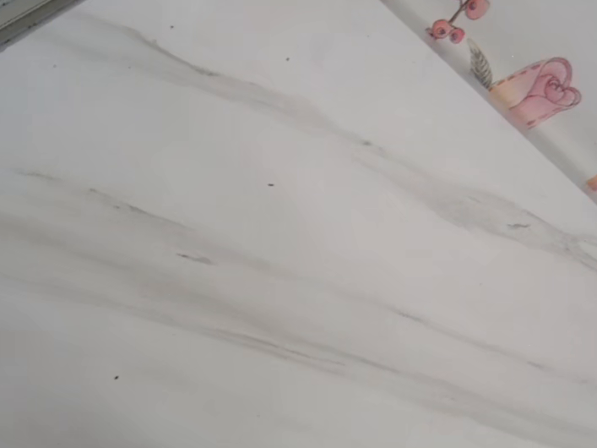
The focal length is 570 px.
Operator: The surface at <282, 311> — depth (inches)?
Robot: 10.4
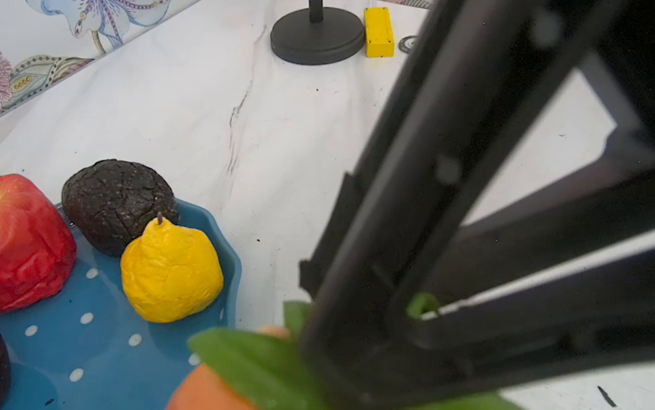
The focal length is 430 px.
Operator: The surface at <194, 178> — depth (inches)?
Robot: 14.1
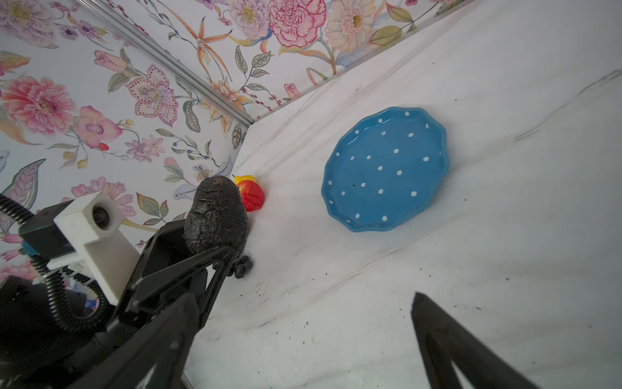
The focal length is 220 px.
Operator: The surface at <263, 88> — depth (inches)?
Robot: 28.0
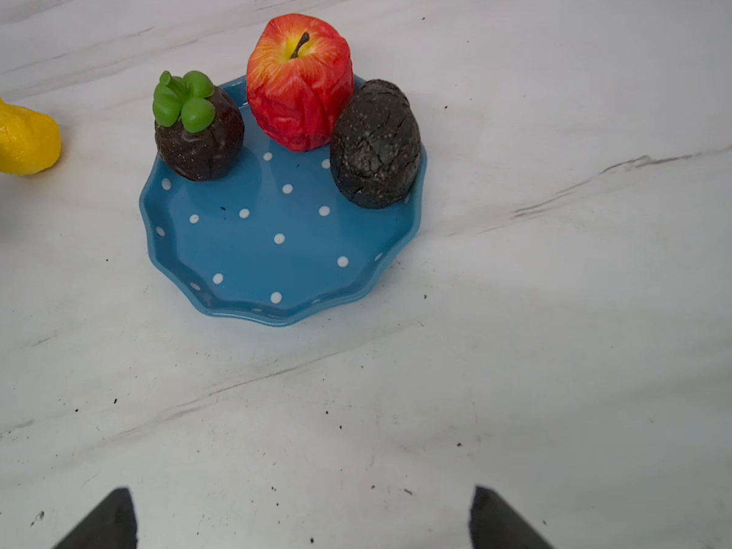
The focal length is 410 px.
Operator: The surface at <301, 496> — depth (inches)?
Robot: 8.7
